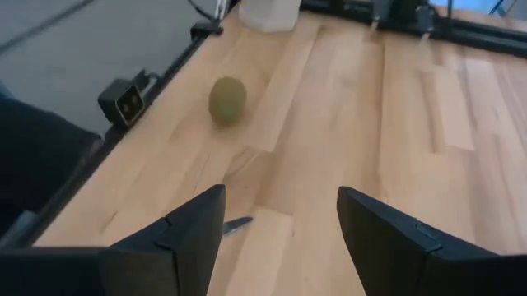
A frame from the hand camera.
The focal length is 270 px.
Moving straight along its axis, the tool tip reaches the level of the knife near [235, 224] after 148 millimeters.
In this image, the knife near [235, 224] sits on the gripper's left.
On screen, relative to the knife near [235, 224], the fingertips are higher.
